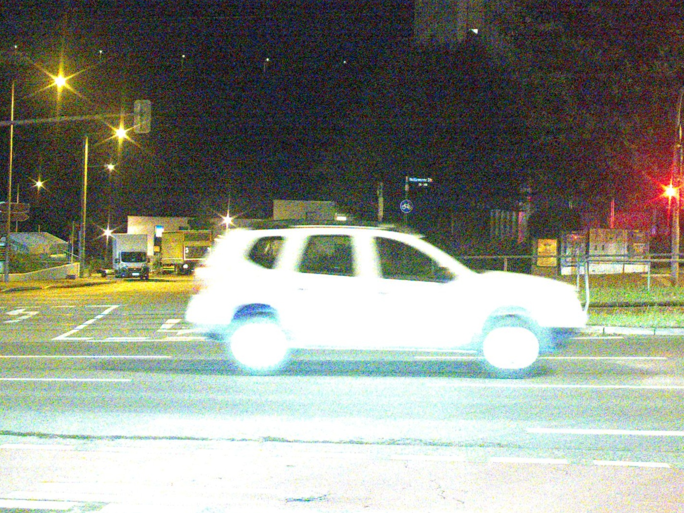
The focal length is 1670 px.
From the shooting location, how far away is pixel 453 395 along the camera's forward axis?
16.3 m

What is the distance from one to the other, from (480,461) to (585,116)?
39681 mm

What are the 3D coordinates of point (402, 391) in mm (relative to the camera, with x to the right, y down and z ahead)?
(594, 1324, 16564)

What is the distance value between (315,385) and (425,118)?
41442mm

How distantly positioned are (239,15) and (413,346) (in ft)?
48.1

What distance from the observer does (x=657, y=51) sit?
52782 millimetres

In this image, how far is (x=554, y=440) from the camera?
13022 mm

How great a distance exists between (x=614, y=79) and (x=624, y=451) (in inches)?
1681

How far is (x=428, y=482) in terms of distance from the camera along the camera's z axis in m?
10.6

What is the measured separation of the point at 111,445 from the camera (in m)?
12.2

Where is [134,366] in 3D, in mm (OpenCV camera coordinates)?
(-2396, 1262, 19278)

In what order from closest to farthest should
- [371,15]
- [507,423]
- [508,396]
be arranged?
[507,423] → [508,396] → [371,15]

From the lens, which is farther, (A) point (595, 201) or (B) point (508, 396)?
(A) point (595, 201)

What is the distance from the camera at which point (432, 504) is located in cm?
976

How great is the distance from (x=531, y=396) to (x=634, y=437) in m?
3.10

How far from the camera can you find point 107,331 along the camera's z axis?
2672 centimetres

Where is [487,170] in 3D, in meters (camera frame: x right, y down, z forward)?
(5.05, -2.95, 57.87)

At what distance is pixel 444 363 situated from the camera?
57.9ft

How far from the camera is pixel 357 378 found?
58.7ft

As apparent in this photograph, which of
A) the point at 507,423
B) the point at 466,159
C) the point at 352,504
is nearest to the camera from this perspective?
the point at 352,504

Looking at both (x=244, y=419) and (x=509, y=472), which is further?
(x=244, y=419)

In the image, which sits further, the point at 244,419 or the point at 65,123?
the point at 65,123

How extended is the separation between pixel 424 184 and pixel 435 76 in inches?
207
